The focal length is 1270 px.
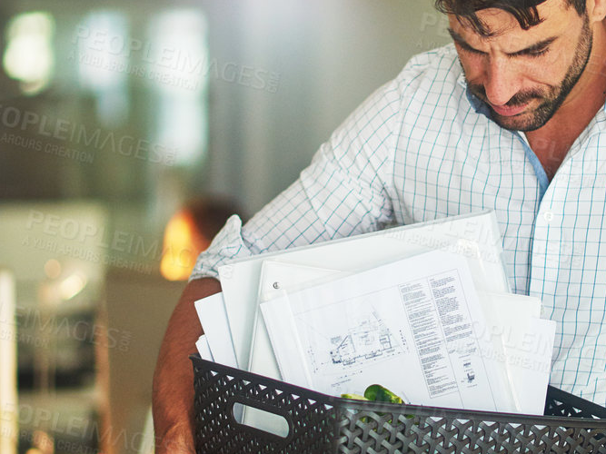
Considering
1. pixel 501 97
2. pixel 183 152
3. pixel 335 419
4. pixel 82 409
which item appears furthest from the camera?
pixel 183 152

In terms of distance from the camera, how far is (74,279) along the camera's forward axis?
12.9ft

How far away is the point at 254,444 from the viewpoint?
3.88 feet

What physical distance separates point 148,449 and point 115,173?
3.48m

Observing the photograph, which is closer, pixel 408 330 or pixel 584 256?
pixel 408 330

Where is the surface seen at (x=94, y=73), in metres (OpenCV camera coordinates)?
(-0.94, -0.70, 6.00)

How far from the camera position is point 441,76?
1.58m

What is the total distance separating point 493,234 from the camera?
1.27m

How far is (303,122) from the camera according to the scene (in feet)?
18.1

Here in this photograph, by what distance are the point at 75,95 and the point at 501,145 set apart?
4.74 metres

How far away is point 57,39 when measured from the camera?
6.05 metres

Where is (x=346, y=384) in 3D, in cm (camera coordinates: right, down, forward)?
(4, 15, 122)

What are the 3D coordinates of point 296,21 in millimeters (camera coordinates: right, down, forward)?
(-21, -862, 5402)

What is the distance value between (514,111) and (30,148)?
498cm

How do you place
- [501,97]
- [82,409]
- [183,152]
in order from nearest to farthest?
[501,97], [82,409], [183,152]

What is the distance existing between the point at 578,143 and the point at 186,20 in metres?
4.57

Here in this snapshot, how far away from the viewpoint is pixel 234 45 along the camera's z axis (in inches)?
224

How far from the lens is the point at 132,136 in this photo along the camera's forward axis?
19.5 ft

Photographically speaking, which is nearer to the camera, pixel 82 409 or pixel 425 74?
pixel 425 74

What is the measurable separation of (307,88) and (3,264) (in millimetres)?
1554

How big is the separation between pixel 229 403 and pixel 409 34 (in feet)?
13.0

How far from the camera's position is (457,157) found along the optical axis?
1528 mm

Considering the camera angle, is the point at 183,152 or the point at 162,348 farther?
the point at 183,152
